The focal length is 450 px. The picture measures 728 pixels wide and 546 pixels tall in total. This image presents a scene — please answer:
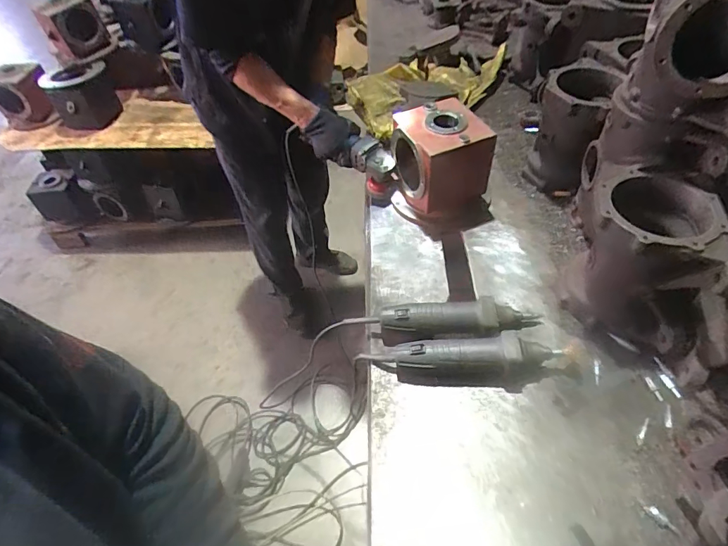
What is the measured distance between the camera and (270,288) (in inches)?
66.47

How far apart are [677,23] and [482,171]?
403 mm

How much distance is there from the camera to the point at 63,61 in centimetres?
179.6

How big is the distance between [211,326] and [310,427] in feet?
2.053

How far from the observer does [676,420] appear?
2.229ft

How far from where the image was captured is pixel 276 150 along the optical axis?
1.331 metres

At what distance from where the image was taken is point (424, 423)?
0.704m

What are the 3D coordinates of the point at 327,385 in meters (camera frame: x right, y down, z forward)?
(-0.122, 0.379, 1.495)

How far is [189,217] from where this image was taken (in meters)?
1.951

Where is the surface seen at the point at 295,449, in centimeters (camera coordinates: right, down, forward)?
(-21.3, 54.7, 138.2)

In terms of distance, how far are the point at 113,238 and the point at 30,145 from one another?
47.9cm

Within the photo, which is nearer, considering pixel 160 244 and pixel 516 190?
pixel 516 190

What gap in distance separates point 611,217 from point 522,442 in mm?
366

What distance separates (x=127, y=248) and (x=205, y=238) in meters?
0.390

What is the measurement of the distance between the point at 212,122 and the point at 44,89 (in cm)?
100.3

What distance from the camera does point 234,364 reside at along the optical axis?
5.452 ft

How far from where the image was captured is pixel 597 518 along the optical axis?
2.012 feet

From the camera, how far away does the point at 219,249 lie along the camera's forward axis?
2001mm

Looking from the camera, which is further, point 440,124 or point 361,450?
point 361,450

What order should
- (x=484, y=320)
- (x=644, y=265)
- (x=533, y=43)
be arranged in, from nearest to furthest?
(x=644, y=265), (x=484, y=320), (x=533, y=43)

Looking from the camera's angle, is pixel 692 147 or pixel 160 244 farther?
pixel 160 244

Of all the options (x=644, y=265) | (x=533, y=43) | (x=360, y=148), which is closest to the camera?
(x=644, y=265)

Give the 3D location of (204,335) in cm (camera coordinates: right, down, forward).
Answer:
(-63.6, 24.9, 177.8)
